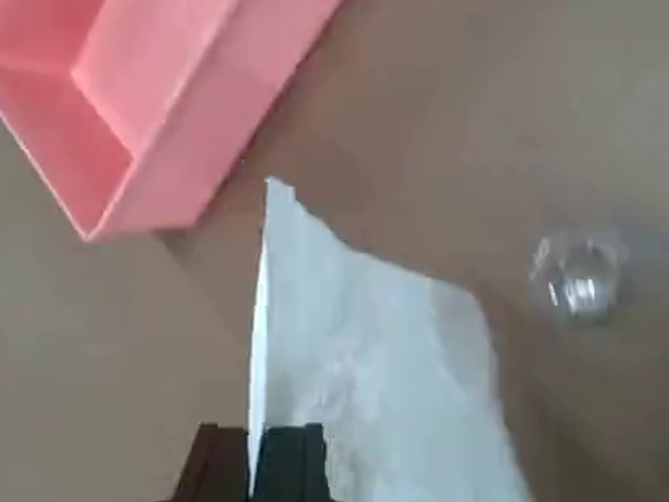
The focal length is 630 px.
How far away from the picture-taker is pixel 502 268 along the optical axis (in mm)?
378

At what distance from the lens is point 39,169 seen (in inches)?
17.90

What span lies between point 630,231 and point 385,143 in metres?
0.16

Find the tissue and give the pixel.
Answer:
[385,385]

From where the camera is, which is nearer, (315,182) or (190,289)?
(315,182)

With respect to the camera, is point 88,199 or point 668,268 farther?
point 88,199

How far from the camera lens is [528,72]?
369 millimetres

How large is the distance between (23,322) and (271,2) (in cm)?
45.4

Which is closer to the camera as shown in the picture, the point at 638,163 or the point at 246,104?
the point at 638,163

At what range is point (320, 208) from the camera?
446 millimetres

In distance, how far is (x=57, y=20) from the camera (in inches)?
21.53

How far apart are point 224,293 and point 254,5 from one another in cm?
22.0

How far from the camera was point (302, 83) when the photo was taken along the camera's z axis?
0.45 m

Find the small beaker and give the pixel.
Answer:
(580, 273)

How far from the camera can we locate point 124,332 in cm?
55.9

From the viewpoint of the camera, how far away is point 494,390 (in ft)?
1.25

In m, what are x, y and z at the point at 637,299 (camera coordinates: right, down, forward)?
(0.160, 0.026, 0.341)

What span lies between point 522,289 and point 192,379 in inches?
11.07

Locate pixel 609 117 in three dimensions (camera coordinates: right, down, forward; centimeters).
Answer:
(14.8, -7.2, 34.7)
